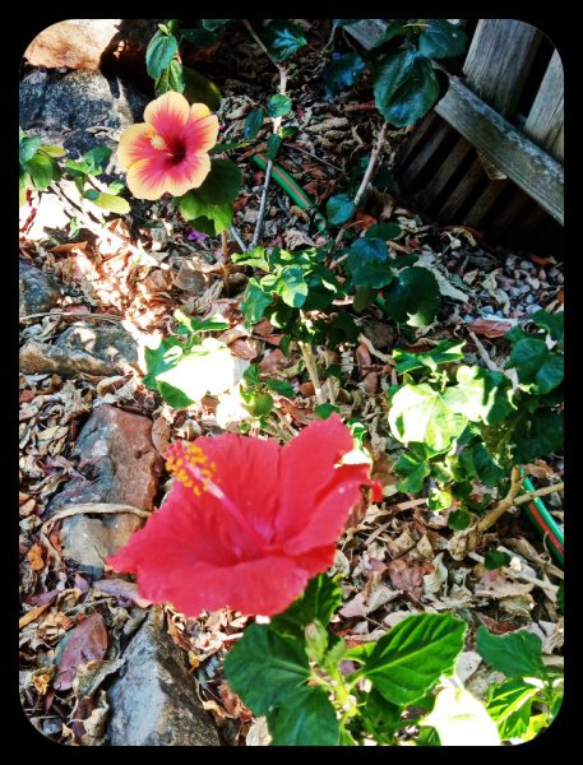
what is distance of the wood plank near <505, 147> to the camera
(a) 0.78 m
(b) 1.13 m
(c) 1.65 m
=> c
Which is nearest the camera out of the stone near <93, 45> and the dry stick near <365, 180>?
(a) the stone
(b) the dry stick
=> b
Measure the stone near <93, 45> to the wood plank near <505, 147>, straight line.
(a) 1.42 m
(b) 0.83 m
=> b
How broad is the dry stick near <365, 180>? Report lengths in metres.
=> 0.01 m.
